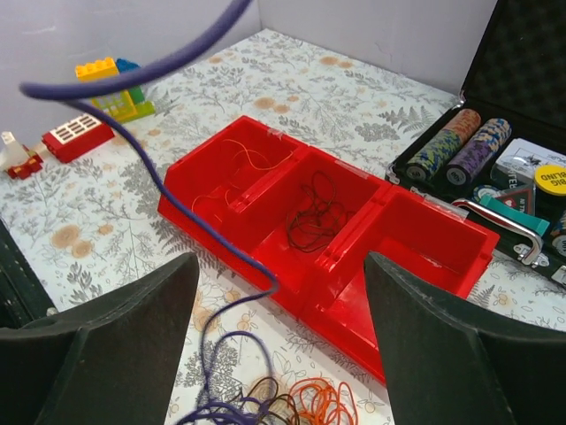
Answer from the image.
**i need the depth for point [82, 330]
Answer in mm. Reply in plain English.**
From the lens, point [82, 330] is about 68 mm away.

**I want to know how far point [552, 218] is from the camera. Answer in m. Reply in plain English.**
From the lens, point [552, 218] is about 0.418 m away.

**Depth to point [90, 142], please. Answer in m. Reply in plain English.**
Looking through the camera, point [90, 142] is about 0.600 m away.

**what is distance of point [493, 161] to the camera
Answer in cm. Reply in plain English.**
The camera is separated from point [493, 161] by 48.7 cm.

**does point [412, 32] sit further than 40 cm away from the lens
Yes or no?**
yes

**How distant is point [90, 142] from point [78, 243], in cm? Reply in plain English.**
Going straight from point [78, 243] to point [90, 142] covers 21.4 cm.

